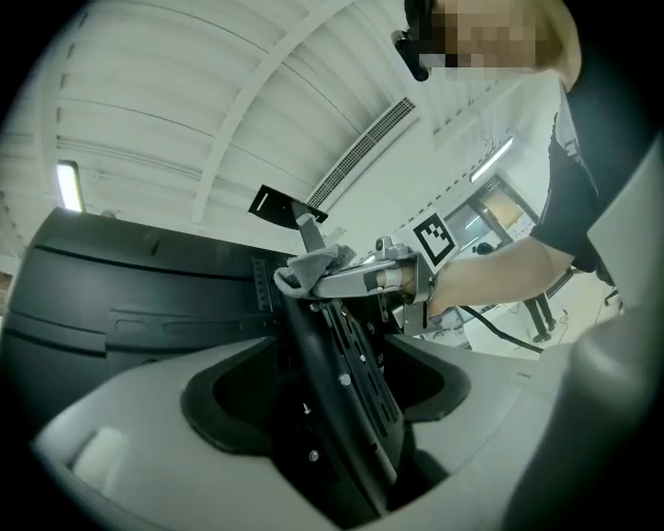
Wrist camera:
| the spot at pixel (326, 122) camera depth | 1.101 m |
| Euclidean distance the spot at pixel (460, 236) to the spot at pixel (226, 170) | 4.187 m |
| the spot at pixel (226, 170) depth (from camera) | 1.113 m |
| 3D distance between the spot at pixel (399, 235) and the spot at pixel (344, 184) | 1.417 m |
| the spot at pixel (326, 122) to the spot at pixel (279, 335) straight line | 1.593 m |
